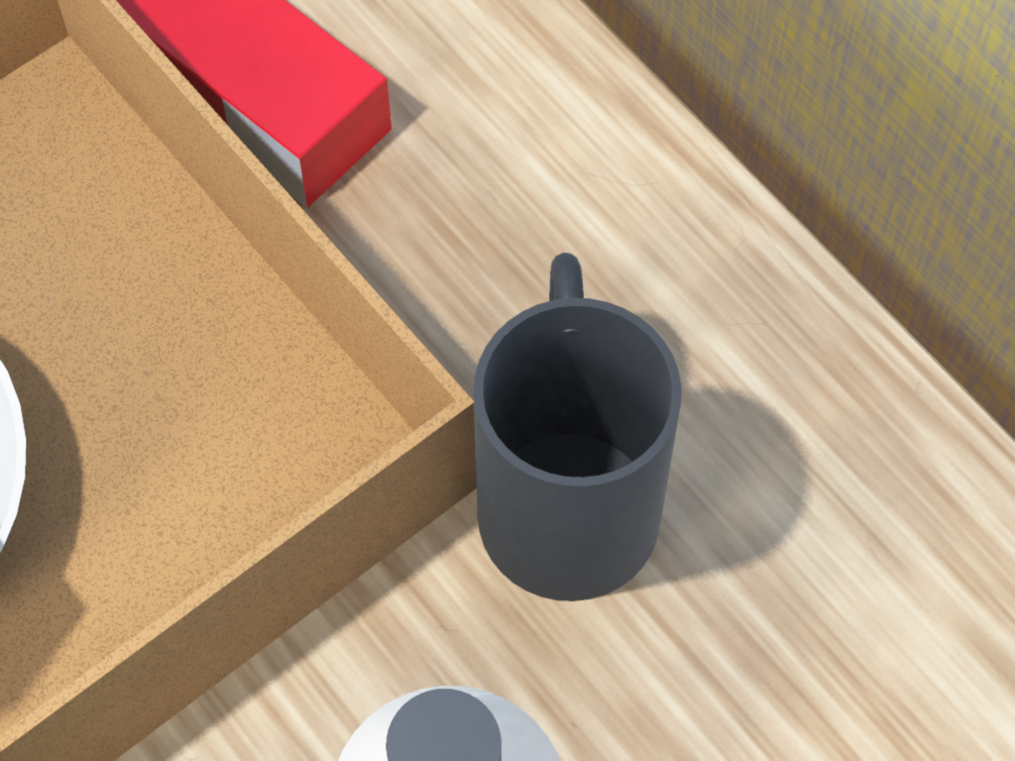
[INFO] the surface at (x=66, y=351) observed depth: 82.0 centimetres
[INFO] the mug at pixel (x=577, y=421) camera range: 79.3 centimetres
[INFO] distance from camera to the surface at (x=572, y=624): 77.7 centimetres
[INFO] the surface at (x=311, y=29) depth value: 83.9 centimetres
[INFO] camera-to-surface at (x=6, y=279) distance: 83.3 centimetres
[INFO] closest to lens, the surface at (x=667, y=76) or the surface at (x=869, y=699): the surface at (x=869, y=699)
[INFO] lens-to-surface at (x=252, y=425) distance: 80.7 centimetres
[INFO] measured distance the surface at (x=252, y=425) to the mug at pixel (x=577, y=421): 12.0 centimetres
